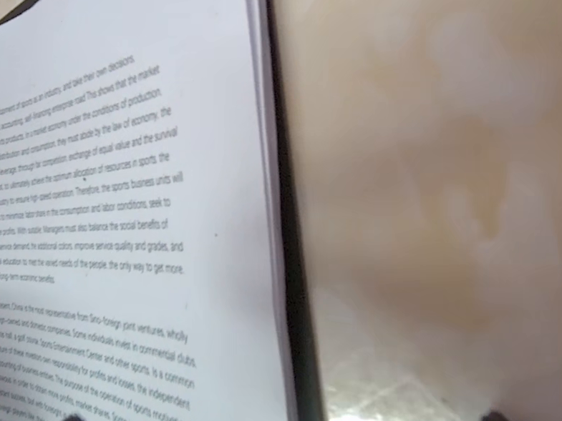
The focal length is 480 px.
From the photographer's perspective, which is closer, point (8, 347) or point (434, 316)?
point (434, 316)

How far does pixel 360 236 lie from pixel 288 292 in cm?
2.7

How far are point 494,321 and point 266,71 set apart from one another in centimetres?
7.6

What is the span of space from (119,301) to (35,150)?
7.7 centimetres

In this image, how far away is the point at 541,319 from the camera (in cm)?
9.1

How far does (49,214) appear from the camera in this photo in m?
0.196

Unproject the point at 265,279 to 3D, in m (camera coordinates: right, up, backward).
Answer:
(-0.004, -0.017, -0.130)

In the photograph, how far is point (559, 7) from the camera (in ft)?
0.274

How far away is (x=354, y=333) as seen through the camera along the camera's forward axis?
0.117 meters

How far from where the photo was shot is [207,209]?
140 millimetres

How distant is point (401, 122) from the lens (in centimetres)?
10.4

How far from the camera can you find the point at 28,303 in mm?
211

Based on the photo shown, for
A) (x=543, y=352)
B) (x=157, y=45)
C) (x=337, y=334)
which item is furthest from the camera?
(x=157, y=45)

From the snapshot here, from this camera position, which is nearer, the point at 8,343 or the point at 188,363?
the point at 188,363

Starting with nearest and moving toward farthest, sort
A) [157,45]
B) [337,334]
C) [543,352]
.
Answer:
[543,352], [337,334], [157,45]

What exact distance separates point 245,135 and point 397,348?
6.2cm

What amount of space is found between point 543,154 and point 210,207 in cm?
8.6

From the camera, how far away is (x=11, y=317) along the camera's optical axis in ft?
0.727

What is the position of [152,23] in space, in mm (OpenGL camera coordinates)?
(-41, 56, -149)

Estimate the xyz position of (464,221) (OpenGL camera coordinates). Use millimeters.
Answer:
(37, -2, -98)

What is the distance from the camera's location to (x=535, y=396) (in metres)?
0.094

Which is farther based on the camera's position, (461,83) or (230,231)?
(230,231)

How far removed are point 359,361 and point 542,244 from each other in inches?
1.92
